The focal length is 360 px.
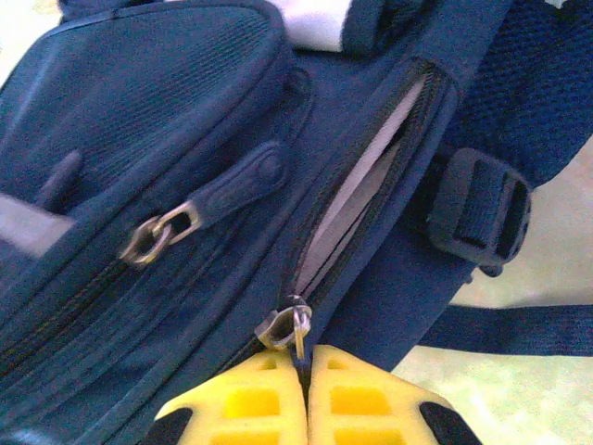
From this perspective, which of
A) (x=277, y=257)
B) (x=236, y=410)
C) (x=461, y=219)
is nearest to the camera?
(x=236, y=410)

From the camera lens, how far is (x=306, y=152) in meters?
0.106

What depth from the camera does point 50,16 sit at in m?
0.387

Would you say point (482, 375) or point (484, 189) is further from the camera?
point (482, 375)

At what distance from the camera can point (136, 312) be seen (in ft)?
0.333

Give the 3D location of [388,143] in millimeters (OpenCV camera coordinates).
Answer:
(27, -24, 107)

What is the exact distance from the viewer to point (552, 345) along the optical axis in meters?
0.178

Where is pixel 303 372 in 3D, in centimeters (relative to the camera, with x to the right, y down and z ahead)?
(0.1, 3.2, 7.6)

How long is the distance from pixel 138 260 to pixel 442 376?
17.1 cm

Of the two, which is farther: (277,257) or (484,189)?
(484,189)

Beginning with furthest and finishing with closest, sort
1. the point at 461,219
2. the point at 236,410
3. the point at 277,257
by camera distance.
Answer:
the point at 461,219
the point at 277,257
the point at 236,410

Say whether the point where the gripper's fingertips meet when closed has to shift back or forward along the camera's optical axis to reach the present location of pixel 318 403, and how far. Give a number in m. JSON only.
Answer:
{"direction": "back", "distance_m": 0.029}

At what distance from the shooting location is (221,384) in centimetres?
7.2

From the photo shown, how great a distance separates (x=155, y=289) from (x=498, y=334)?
17.4 centimetres

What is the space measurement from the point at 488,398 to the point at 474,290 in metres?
0.056

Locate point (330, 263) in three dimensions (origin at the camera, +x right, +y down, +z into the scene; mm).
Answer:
(9, 11, 99)

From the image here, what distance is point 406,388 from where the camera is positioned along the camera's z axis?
0.068m

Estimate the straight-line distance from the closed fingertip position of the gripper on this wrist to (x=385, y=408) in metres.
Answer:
0.031

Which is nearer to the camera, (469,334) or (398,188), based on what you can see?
(398,188)

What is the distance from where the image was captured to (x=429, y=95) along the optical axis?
110 millimetres

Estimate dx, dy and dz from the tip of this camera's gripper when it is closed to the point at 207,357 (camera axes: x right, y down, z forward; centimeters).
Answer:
(-2.6, -0.1, 0.3)

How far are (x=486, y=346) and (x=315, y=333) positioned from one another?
0.448 feet

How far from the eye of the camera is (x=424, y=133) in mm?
109

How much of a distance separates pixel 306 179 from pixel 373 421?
0.208 ft

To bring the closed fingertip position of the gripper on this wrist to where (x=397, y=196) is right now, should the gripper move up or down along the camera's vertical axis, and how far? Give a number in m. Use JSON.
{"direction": "up", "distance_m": 0.044}

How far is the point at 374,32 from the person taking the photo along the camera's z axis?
0.122 m

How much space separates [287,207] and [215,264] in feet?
0.085
